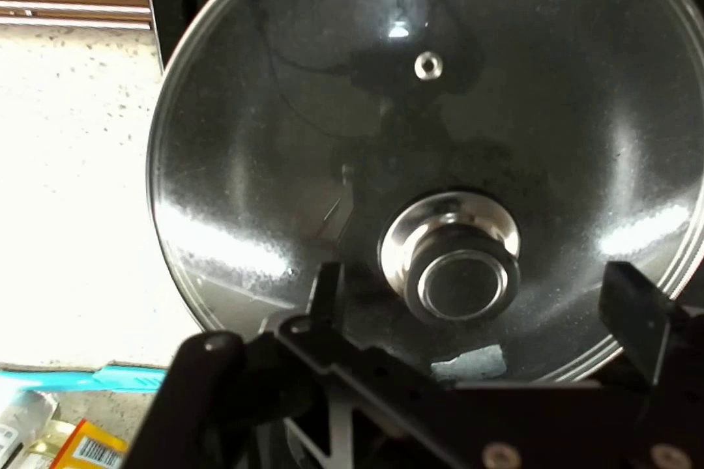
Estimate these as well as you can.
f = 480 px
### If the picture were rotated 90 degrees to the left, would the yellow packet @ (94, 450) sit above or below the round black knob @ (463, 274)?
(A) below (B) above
(A)

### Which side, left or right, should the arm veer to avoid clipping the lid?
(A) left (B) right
(A)

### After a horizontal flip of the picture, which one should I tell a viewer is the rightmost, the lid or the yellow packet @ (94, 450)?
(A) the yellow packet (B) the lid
(A)

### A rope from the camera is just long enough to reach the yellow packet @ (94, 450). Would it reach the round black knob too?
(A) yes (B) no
(A)

